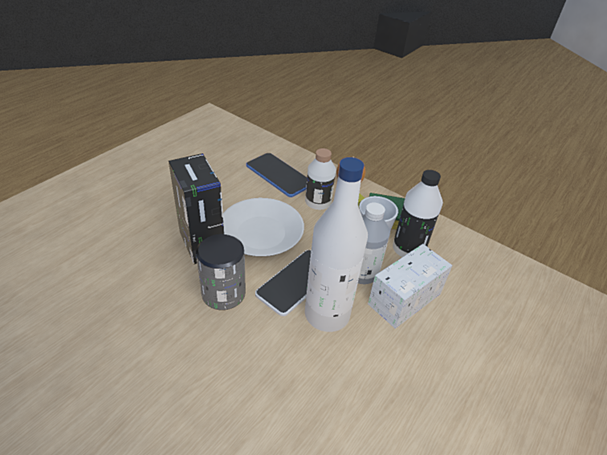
The distance from the camera to the bottle seen at 337,253 comes out to 0.625 metres.
The camera sees the box seen at 196,200 at a depth of 0.741 metres.
The estimated distance from the bottle seen at 337,253 to the point at 382,436 is 0.255 metres.
In this image, the depth of the plate seen at 263,225 is roughly 0.914 metres.
The point at 399,293 appears at a camera distance of 0.717 metres.
The distance from the camera to the point at 458,360 comes out to 0.724 metres.
A string stretched from the plate seen at 263,225 to the point at 203,196 would measure 0.196 metres.
The distance from the camera to the point at 265,157 is 1.078 metres.
